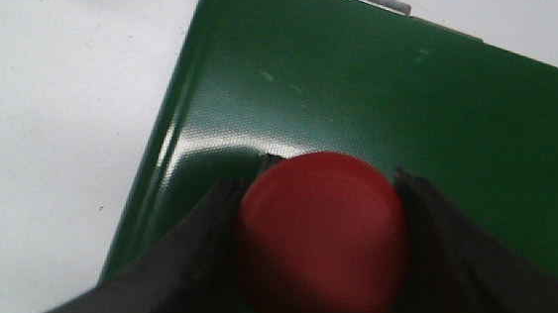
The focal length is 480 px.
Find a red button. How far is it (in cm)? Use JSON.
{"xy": [320, 253], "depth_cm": 10.4}
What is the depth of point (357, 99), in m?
0.183
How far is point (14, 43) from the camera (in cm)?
23.0
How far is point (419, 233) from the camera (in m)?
0.105
